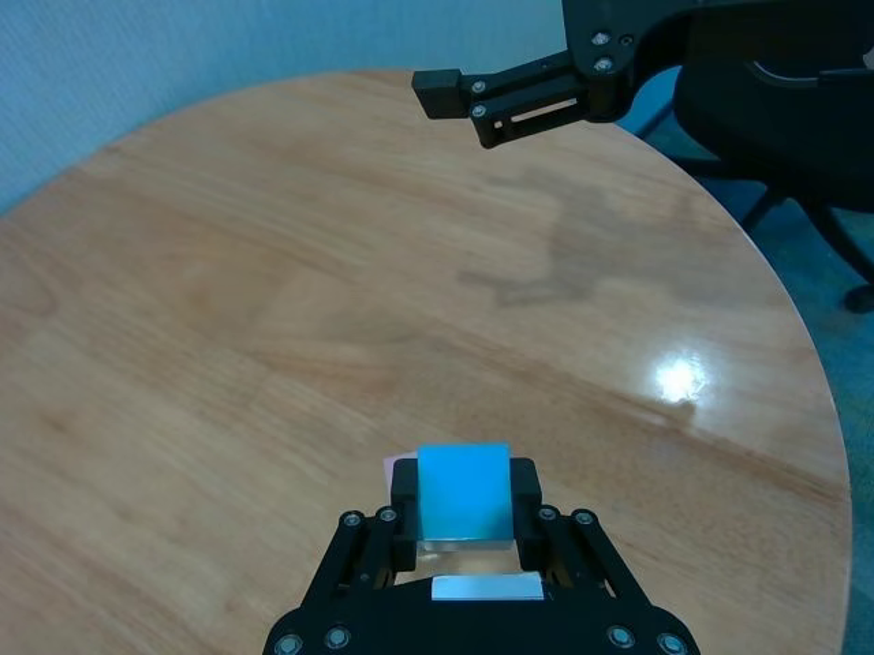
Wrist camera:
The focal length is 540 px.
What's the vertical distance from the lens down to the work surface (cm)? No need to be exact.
29 cm
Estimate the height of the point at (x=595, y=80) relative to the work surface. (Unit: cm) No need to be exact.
17 cm
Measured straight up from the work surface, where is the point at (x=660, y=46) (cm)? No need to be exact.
17 cm
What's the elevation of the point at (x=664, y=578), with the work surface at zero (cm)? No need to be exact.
0 cm
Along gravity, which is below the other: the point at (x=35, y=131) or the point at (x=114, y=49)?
the point at (x=35, y=131)
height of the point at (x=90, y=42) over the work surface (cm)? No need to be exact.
7 cm
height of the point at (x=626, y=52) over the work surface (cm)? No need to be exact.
18 cm
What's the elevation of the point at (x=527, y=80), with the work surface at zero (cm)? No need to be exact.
17 cm
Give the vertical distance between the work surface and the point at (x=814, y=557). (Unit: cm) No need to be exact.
0 cm
